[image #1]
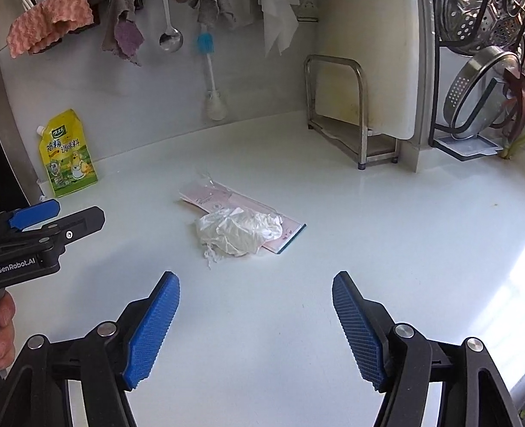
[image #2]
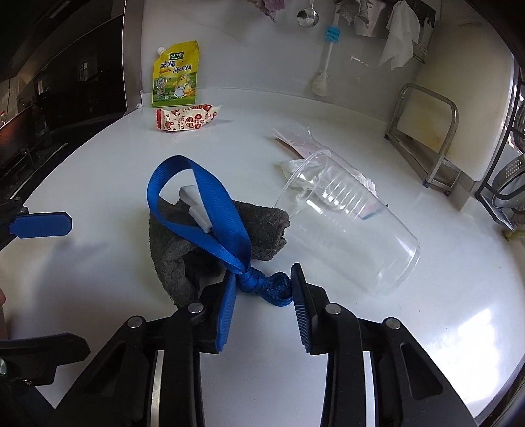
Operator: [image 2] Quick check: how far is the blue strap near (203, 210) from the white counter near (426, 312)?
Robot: roughly 191 millimeters
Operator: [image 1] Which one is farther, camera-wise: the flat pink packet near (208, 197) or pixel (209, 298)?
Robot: the flat pink packet near (208, 197)
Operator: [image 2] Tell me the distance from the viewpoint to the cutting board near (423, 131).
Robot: roughly 270 millimeters
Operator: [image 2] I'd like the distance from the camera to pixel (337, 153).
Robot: roughly 286 millimeters
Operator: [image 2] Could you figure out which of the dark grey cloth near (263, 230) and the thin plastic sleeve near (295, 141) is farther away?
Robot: the thin plastic sleeve
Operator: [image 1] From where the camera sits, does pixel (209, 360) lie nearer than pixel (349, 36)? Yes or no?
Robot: yes
